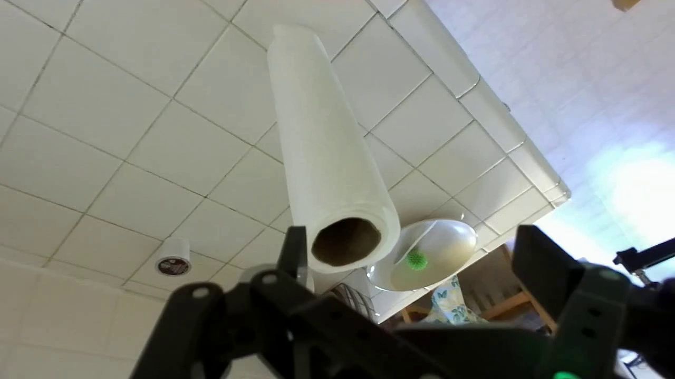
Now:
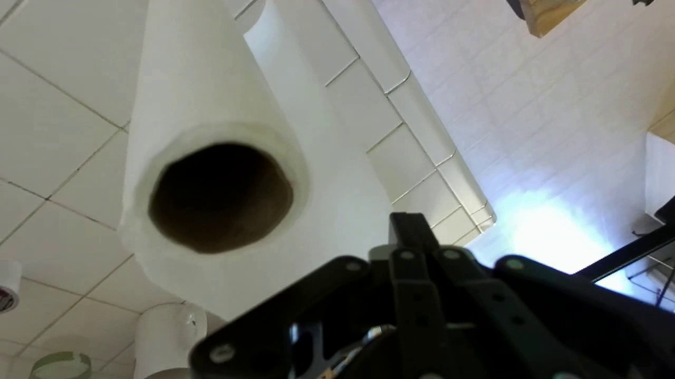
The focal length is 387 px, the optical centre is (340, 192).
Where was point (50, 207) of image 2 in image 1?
[207, 202]
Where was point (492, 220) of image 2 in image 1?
[567, 196]
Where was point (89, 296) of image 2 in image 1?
[230, 263]
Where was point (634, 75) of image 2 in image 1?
out of view
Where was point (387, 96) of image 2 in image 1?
[458, 100]
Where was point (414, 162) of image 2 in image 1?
[485, 151]
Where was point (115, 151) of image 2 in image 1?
[249, 162]
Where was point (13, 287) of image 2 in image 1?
[187, 258]
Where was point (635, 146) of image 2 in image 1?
out of view
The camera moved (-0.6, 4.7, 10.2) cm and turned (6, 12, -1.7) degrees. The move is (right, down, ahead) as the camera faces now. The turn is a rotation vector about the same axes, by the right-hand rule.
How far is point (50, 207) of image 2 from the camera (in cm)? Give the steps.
Same point in image 1: (207, 202)
Lens distortion: small
Corrected for the turn = (207, 202) rotated by (-6, -12, 1.7) degrees = (105, 240)
Parallax in x = 105 − 50 = 55 px
Pixels from centre = 105 − 340 = -235 px
Depth = (focal length × move right − pixels from centre × move ahead) / parallax = (387 × (-0.6) − (-235) × 10.2) / 55 = (-232.2 − (-2397)) / 55 = 2164.8 / 55 = 39.4 cm
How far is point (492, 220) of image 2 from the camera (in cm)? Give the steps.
Same point in image 1: (567, 196)
Lens distortion: small
Corrected for the turn = (567, 196) rotated by (-6, -12, 1.7) degrees = (469, 240)
Parallax in x = 469 − 492 = -23 px
Pixels from centre = 469 − 340 = 129 px
Depth = (focal length × move right − pixels from centre × move ahead) / parallax = (387 × (-0.6) − 129 × 10.2) / (-23) = (-232.2 − 1315.8) / (-23) = -1548 / (-23) = 67.3 cm
